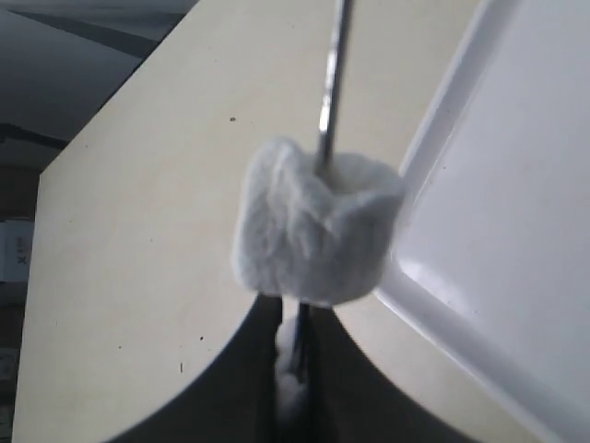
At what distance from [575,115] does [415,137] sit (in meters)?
0.083

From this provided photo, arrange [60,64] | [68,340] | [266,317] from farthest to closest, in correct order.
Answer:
[60,64]
[68,340]
[266,317]

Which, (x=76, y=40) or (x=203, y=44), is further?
(x=76, y=40)

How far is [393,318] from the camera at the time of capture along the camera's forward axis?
0.906ft

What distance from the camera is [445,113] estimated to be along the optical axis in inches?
10.41

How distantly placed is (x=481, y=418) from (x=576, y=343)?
6.1 cm

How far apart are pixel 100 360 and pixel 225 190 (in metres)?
0.316

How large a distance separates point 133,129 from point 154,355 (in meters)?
0.305

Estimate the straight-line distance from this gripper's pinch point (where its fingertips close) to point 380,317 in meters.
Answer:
0.177

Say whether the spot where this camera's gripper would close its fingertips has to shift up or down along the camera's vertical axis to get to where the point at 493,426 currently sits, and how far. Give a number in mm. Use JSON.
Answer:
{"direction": "down", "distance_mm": 79}

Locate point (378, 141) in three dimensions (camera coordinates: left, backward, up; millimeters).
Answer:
(-57, -307, 41)

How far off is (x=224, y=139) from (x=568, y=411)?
347 mm

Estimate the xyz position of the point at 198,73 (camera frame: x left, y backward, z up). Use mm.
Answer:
(106, -510, 144)

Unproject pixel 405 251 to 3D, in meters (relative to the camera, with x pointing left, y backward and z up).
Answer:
(-0.068, -0.276, -0.030)

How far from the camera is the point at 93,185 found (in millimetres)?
705

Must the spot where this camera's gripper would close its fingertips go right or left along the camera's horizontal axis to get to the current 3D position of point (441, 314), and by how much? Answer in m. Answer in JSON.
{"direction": "right", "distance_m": 0.082}

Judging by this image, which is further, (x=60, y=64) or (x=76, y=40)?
(x=60, y=64)

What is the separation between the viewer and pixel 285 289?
95mm

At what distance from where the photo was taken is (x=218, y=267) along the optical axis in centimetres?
42.3

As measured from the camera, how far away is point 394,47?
1.014ft

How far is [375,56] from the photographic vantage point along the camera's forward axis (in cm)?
32.0

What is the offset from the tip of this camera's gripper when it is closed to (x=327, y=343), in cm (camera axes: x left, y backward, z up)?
(-0.7, 3.2, 0.4)

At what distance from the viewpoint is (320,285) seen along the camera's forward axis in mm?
94

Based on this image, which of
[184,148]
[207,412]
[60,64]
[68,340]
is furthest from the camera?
[60,64]

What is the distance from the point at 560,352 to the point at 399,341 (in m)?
0.086

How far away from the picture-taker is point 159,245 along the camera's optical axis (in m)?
0.516

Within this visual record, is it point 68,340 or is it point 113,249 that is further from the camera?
point 68,340
